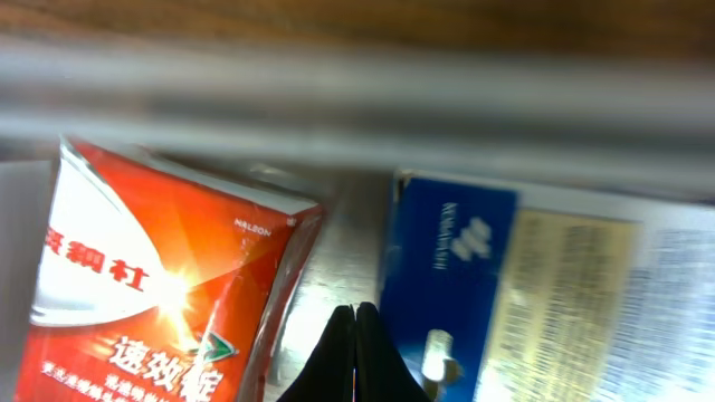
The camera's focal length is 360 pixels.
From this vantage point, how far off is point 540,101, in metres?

The depth is 0.114 metres.

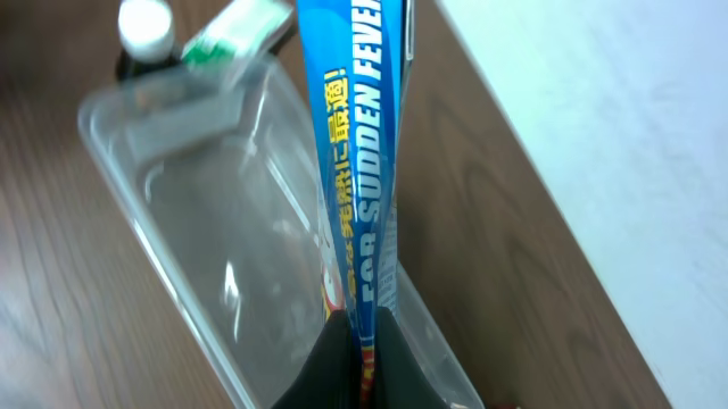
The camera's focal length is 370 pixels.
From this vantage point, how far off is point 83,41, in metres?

The depth is 0.317 metres.

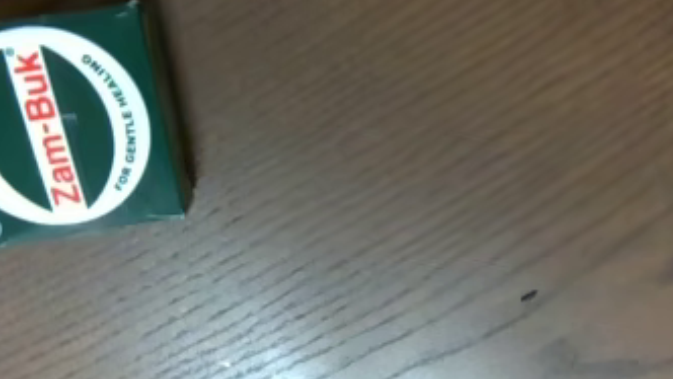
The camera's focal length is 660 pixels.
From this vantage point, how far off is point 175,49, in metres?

The depth is 0.211 metres.

